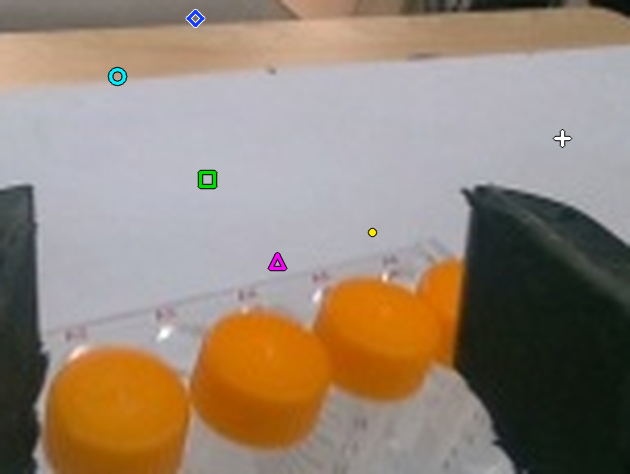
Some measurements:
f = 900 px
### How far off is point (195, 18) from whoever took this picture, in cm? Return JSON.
{"estimate_cm": 221.4}

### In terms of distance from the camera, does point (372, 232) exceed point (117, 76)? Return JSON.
{"estimate": false}

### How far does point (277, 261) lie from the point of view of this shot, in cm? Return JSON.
{"estimate_cm": 36.7}

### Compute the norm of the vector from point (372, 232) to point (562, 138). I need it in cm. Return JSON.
{"estimate_cm": 17.3}

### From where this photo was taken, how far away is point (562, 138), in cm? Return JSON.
{"estimate_cm": 52.4}

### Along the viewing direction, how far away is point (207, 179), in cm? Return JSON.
{"estimate_cm": 40.2}

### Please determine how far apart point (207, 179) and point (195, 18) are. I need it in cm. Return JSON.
{"estimate_cm": 190.0}

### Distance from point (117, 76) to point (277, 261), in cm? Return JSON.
{"estimate_cm": 19.5}

